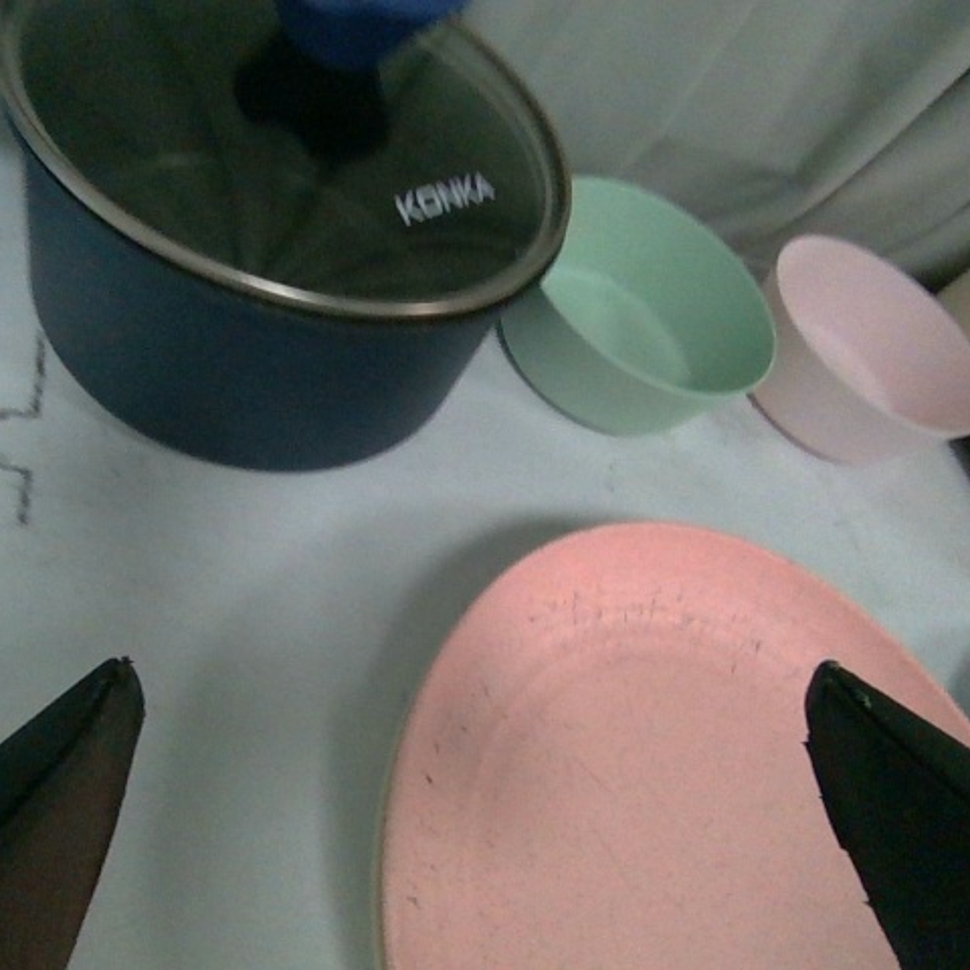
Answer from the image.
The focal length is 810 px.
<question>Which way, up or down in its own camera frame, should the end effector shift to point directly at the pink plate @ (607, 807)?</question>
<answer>down</answer>
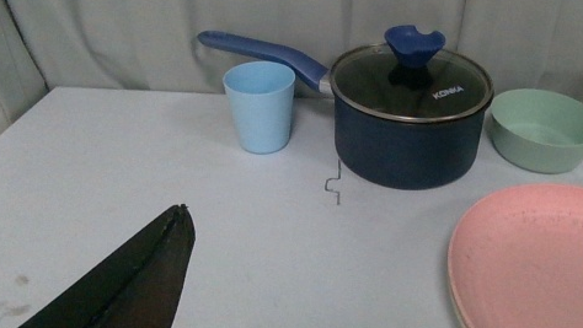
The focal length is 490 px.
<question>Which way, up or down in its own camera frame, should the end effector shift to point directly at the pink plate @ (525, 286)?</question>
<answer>down</answer>
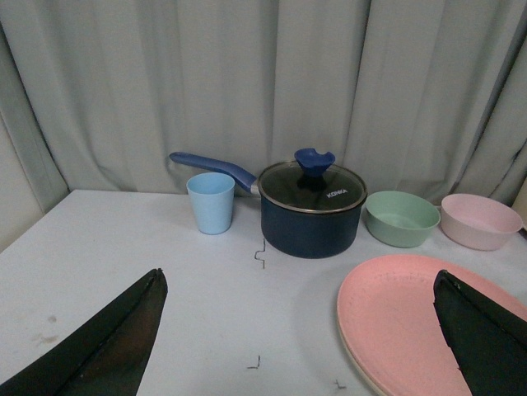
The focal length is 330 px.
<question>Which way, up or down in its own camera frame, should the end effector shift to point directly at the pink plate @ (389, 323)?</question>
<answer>down</answer>
